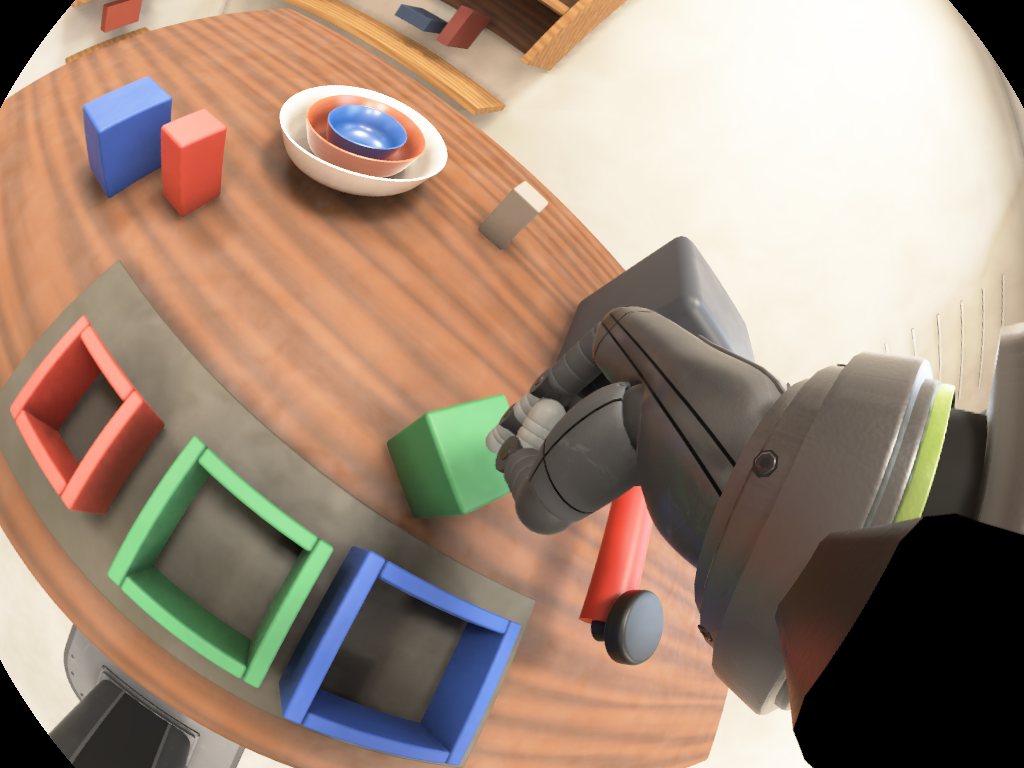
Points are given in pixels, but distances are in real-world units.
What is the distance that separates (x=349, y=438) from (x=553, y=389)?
0.531ft

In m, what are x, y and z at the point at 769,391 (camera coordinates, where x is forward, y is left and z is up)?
(0.053, -0.048, -0.001)

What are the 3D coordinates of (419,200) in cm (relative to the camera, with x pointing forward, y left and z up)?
(35.2, 10.5, 20.9)

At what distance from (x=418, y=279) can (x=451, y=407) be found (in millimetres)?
168

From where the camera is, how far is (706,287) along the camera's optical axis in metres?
0.277

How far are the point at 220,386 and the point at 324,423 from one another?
0.077 m

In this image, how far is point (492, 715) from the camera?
192 millimetres

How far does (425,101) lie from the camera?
45.3 cm

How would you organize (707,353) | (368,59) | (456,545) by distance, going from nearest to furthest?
(707,353), (456,545), (368,59)

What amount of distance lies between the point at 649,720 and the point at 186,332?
61.8 centimetres

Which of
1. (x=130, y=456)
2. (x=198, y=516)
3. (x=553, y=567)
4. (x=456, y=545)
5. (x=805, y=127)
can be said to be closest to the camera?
(x=130, y=456)

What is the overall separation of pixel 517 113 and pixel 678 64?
718mm

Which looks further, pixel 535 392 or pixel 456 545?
pixel 456 545

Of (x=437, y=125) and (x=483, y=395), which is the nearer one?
(x=483, y=395)

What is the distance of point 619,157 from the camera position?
3.977ft

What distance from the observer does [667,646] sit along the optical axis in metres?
0.337

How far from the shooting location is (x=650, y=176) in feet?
4.006

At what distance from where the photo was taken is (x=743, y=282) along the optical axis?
1.366 m

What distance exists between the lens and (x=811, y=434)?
3.1 centimetres

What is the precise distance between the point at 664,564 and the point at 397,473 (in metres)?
0.363

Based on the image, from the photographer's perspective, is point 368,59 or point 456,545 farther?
point 368,59

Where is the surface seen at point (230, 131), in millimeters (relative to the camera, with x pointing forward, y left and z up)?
(218, 302, 271)

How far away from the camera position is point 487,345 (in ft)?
1.100
